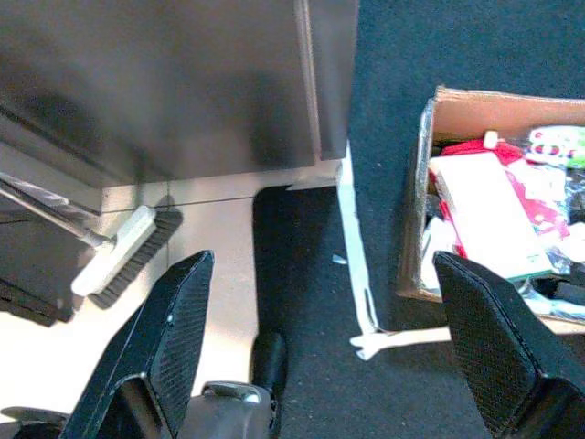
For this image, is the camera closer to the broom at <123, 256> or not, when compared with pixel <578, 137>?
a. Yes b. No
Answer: b
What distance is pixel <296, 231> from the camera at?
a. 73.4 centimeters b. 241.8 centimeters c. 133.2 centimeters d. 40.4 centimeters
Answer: a
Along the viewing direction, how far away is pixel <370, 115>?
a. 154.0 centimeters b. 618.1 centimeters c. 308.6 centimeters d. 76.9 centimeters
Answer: d
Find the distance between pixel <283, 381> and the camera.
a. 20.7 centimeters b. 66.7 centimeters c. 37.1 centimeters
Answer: b
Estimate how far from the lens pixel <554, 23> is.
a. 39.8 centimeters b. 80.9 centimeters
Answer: b
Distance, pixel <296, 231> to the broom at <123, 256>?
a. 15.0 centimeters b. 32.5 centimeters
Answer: b
